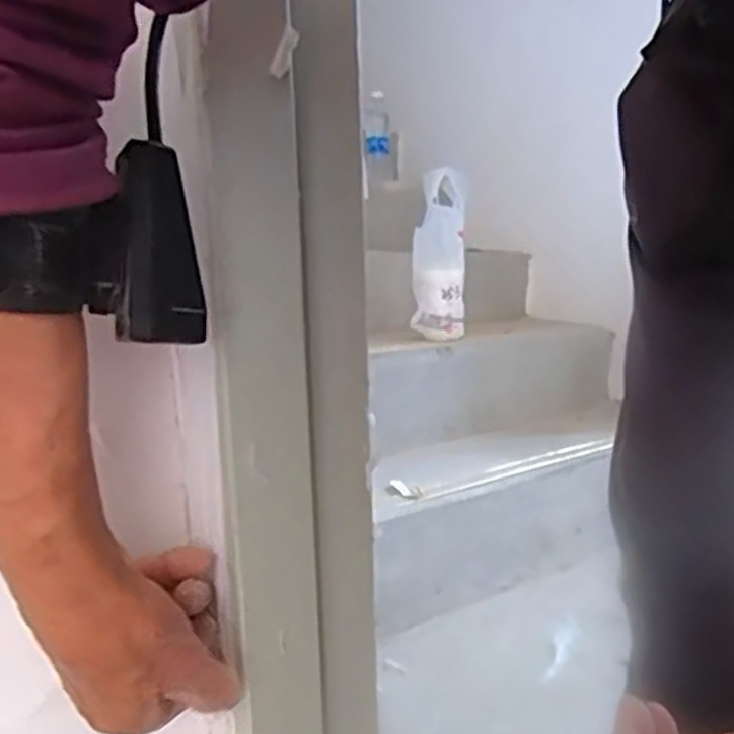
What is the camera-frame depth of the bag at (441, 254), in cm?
142.0
